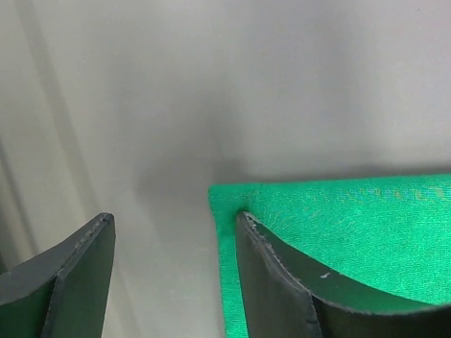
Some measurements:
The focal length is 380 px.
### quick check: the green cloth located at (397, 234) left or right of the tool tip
right

